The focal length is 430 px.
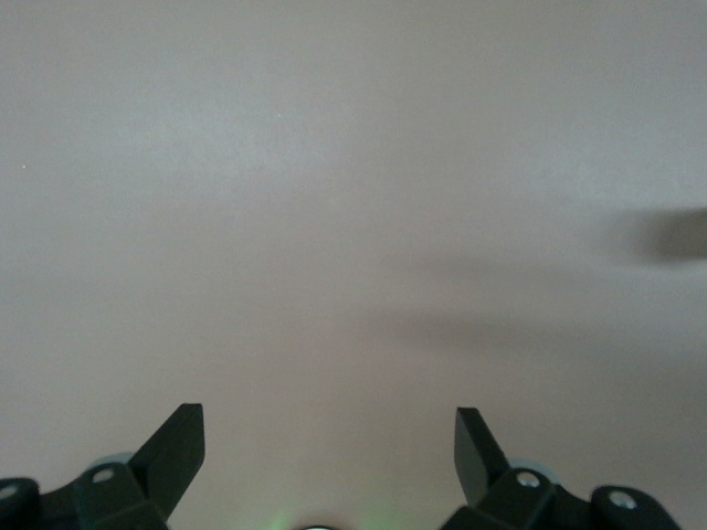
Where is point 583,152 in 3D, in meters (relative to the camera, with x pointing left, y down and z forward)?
(-0.319, -0.164, 0.597)

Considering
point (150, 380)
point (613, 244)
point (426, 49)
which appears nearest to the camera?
point (426, 49)

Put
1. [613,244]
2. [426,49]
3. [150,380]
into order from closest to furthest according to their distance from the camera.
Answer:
[426,49] < [613,244] < [150,380]

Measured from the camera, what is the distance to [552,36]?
572 mm

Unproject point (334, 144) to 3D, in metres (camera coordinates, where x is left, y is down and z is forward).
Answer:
(0.032, -0.176, 0.599)

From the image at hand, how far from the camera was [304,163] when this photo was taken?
60.4 centimetres

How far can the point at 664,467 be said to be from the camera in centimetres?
67.4

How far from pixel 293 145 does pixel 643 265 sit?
53.7cm

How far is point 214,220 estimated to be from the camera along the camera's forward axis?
0.618m

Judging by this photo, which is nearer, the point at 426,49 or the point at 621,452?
the point at 426,49

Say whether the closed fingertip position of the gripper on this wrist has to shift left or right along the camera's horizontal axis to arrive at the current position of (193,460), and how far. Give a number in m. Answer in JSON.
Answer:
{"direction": "left", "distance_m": 0.045}

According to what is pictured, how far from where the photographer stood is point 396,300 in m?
0.635

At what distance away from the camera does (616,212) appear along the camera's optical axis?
0.610 m

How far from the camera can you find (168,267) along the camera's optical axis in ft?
2.067

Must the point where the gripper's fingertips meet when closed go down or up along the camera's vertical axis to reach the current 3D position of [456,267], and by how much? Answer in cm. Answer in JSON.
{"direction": "up", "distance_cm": 6.5}

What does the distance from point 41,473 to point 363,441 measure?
20.67 inches

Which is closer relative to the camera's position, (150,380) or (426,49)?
(426,49)

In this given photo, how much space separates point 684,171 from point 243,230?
63.2 cm

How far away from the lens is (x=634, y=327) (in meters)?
0.638

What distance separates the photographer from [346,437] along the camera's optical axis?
2.207 ft

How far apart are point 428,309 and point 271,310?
0.766 feet

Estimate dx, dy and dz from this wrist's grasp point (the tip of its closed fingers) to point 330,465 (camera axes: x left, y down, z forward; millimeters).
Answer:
(31, 251, 517)

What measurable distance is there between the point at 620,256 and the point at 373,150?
390 mm

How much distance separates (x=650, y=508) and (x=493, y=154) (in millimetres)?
564

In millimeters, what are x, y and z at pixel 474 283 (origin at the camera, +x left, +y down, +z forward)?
(-173, 20, 629)

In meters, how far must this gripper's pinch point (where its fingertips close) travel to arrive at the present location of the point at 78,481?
0.085
